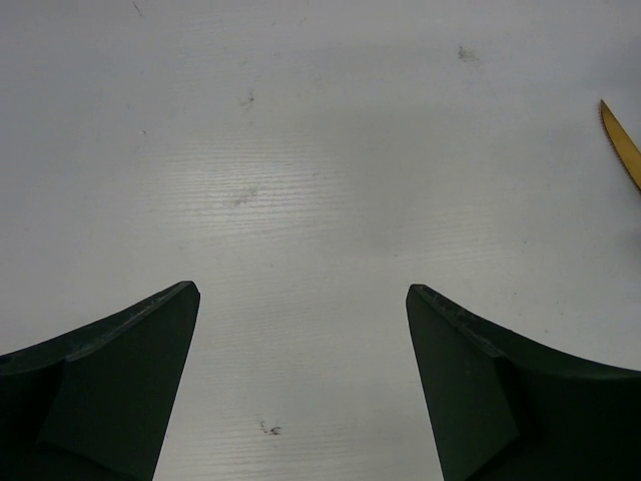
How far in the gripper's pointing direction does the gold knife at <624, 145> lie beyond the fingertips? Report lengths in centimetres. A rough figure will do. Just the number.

20

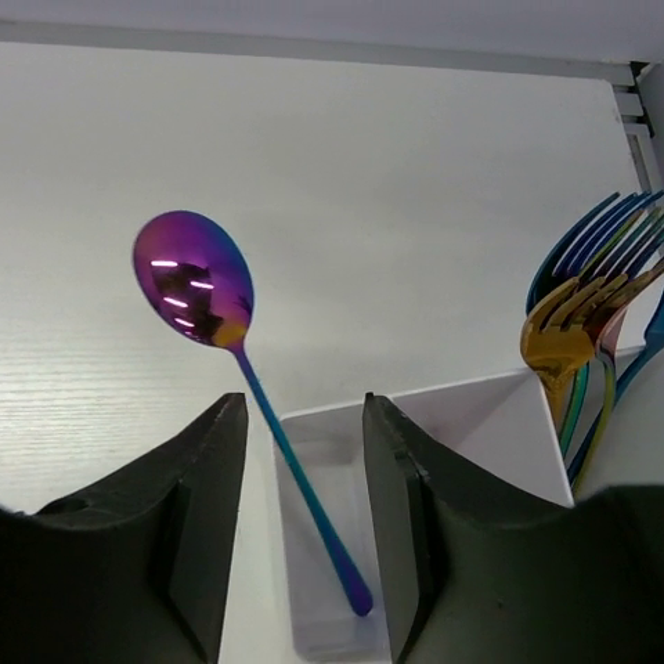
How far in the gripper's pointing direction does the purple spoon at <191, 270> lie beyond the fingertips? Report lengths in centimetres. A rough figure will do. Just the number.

6

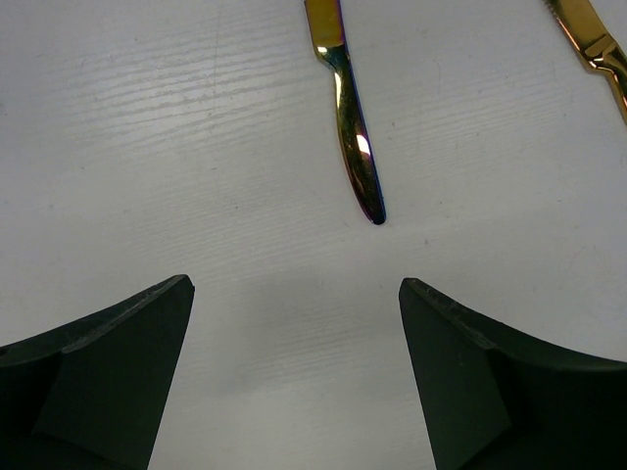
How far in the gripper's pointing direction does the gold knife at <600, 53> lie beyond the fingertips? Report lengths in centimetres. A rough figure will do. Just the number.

14

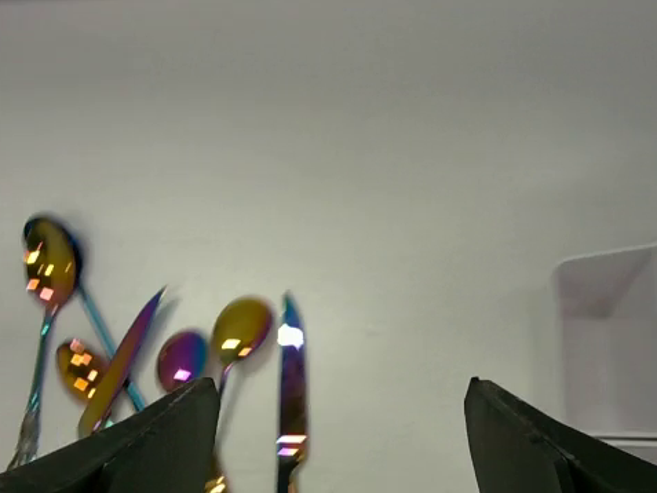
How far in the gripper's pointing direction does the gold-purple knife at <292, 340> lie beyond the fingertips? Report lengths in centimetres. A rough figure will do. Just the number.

15

